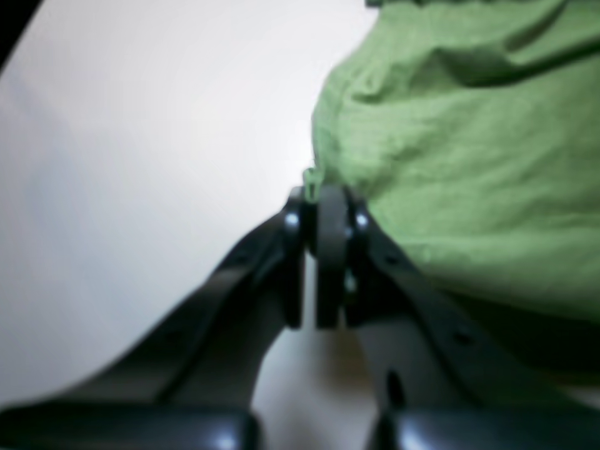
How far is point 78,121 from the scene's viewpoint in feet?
1.028

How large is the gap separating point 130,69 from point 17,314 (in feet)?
0.749

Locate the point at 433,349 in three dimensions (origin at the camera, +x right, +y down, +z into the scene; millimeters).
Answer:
(24, 22, 60)

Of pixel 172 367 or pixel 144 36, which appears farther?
pixel 144 36

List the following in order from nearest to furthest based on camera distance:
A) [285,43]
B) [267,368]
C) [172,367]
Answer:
[172,367], [267,368], [285,43]

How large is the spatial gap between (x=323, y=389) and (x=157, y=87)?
28.8 centimetres

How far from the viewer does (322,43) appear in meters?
0.303

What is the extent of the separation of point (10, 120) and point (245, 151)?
0.771ft

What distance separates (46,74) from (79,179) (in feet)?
0.456

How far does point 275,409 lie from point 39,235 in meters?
0.227

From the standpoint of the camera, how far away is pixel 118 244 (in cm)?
26.2

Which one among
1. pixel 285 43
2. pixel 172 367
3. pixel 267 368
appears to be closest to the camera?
pixel 172 367

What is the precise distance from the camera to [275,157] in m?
0.268

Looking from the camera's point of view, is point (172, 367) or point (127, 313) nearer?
point (172, 367)

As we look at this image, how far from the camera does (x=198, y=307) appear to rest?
0.068 metres

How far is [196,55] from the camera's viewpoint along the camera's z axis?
0.322 meters

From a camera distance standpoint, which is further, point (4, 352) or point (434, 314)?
point (4, 352)

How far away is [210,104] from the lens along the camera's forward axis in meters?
0.297

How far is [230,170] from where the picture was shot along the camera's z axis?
0.269 metres

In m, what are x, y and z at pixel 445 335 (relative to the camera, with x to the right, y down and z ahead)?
(0.027, 0.021, 0.061)

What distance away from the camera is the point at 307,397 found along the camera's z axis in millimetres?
205

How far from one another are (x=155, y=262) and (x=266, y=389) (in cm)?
11.9

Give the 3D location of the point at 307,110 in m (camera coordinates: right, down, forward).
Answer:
(0.006, -0.094, 0.279)
